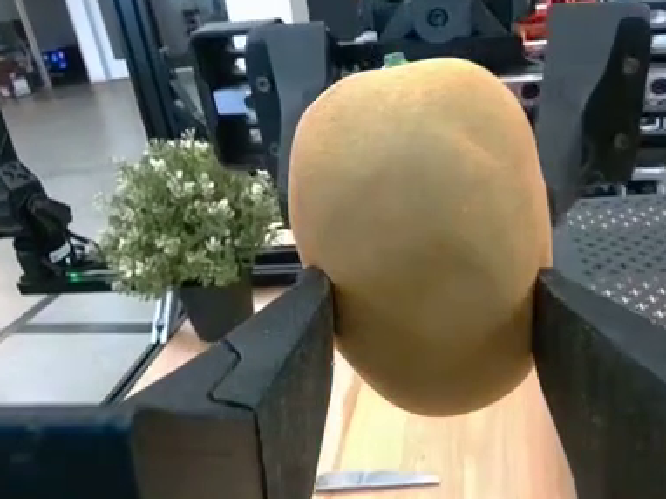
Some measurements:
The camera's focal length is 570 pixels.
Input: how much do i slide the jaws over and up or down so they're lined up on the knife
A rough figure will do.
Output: 4 cm to the left, 29 cm down
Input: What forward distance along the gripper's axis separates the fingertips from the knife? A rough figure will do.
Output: 22 cm
